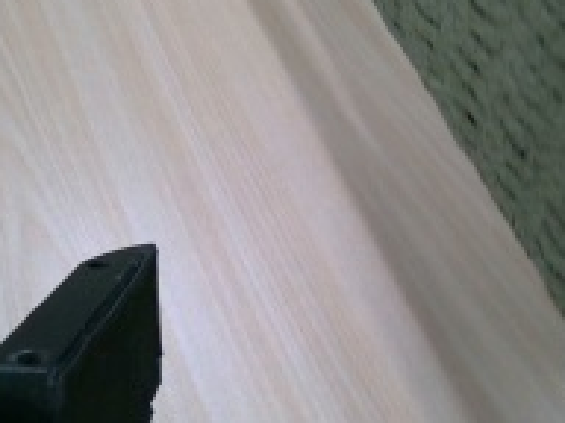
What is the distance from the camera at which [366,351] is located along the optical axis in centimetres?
20.5

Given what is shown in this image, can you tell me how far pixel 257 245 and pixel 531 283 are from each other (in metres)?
0.093

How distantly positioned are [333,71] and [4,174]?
0.461 ft

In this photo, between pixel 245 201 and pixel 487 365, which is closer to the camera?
pixel 487 365

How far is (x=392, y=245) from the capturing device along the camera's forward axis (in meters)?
0.216

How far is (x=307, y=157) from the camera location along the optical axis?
237 millimetres

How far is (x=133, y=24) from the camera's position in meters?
0.282

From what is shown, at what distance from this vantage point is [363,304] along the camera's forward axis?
0.211 metres

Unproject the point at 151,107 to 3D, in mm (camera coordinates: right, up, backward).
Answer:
(-53, 42, -263)

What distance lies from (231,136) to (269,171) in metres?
0.023

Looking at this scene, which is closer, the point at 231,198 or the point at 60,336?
the point at 60,336

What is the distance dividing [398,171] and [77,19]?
0.536 feet

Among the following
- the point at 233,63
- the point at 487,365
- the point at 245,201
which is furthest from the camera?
the point at 233,63

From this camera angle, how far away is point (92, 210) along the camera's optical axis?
0.250 m

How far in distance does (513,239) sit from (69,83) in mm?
191

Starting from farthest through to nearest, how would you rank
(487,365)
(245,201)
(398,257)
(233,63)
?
(233,63) → (245,201) → (398,257) → (487,365)

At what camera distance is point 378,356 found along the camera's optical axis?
0.203 meters

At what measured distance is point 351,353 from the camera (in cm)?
20.6

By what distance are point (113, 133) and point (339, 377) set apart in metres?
0.134

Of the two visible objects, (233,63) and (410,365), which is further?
(233,63)

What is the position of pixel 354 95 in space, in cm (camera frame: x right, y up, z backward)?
(2.7, 4.4, -24.2)

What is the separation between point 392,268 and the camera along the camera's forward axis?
8.38 inches

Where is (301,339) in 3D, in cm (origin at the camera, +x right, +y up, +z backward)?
(0.7, -4.3, -21.1)
